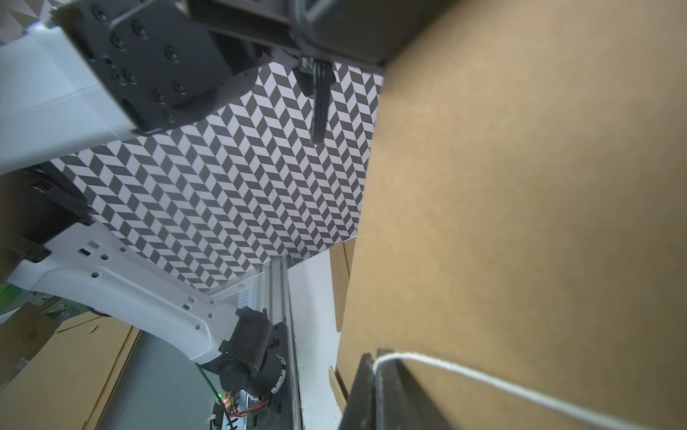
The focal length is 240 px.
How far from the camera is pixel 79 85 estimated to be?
0.428 ft

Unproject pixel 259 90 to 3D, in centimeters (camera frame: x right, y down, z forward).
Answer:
(-19.2, -23.8, 45.3)

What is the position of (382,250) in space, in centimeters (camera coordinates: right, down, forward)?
(0.8, 0.8, 8.3)

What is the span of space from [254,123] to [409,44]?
1.613ft

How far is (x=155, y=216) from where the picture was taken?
1.648ft

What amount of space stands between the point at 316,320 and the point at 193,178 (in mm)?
370

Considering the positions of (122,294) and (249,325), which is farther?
(249,325)

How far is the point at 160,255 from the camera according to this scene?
21.46 inches

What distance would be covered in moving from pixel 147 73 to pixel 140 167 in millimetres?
446

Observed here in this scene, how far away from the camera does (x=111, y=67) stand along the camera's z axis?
125mm

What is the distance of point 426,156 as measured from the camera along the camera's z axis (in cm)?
6.2

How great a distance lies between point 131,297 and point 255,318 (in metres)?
0.15

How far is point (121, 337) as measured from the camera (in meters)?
0.54

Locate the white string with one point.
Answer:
(399, 354)

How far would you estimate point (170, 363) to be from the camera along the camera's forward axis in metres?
0.49

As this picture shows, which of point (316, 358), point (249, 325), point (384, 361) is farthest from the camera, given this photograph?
point (316, 358)

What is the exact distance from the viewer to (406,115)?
0.215 ft

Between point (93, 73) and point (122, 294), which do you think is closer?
point (93, 73)
